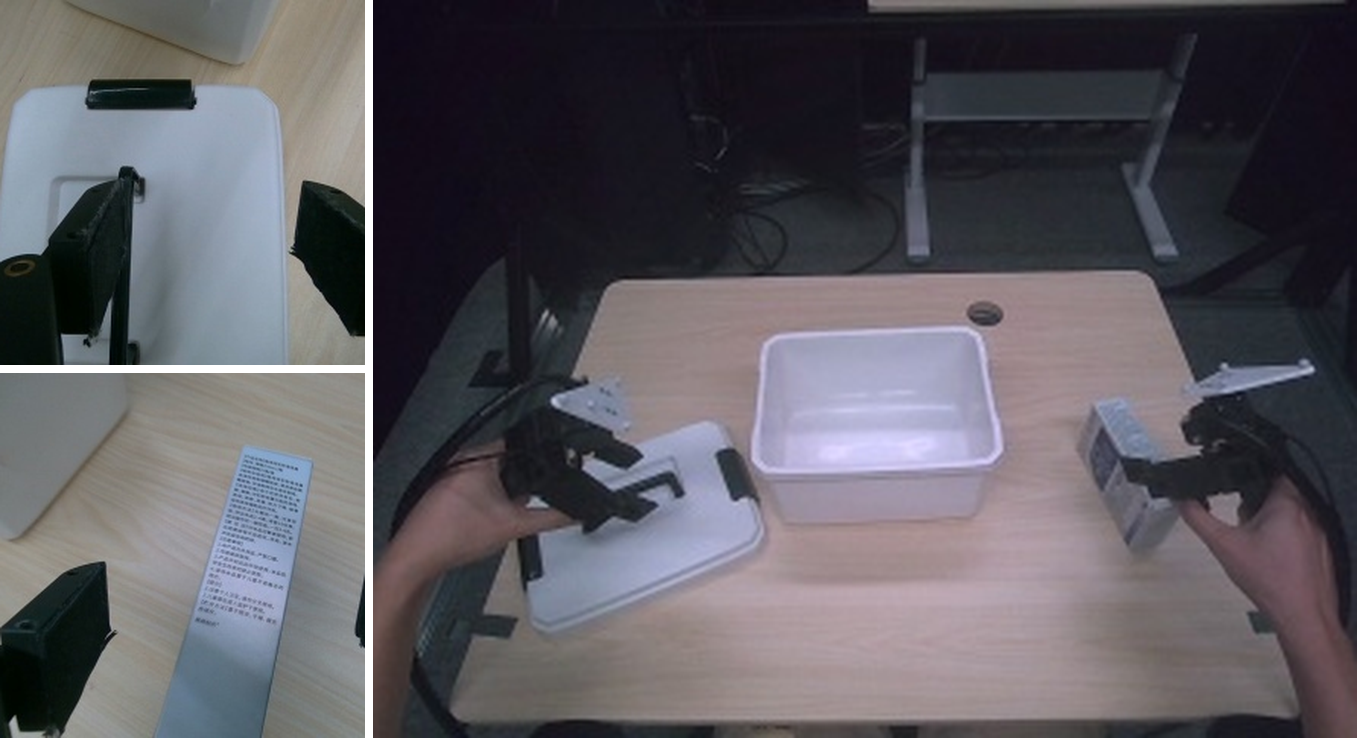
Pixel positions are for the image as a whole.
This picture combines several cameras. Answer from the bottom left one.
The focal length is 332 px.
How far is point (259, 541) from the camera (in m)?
0.14
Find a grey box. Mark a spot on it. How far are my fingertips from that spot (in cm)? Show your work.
Where the fingertips would meet: pixel (226, 574), depth ≈ 11.2 cm
Grey box: pixel (248, 571), depth ≈ 13.4 cm
Ahead = object depth - fingertip depth = 13.4 - 11.2 = 2.2 cm
Right of the fingertips ≈ 1.1 cm
Down from the fingertips ≈ 0.0 cm
Straight-line distance = sqrt(ahead^2 + right^2 + down^2) = sqrt(2.2^2 + 1.1^2 + 0.0^2) = 2.5 cm
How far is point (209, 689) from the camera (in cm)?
11.5
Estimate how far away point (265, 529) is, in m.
0.14
